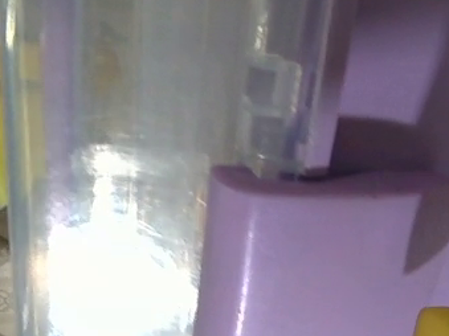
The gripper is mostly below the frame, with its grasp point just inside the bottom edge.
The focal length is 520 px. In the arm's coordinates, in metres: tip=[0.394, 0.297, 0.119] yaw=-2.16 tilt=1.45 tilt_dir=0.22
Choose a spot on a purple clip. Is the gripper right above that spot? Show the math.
Purple clip: pixel (305, 273)
Spot straight below the gripper: (279, 332)
Offset right in the picture ≈ 0.005 m
Offset up in the picture ≈ 0.011 m
Picture right, in the arm's axes = (cos(yaw), sin(yaw)) = (cos(-2.16), sin(-2.16)) = (-0.556, -0.831)
Picture up, in the arm's axes = (-sin(yaw), cos(yaw)) = (0.831, -0.556)
Move = offset right · picture right + offset up · picture up = 0.005 · (-0.556, -0.831) + 0.011 · (0.831, -0.556) = (0.006, -0.010) m
Target = tip + move = (0.394, 0.297) + (0.006, -0.010) = (0.400, 0.287) m
Length of the move = √(0.006² + (-0.010)²) = 0.012 m
Lined up (within 0.02 m)? 0.012 < 0.02, so yes
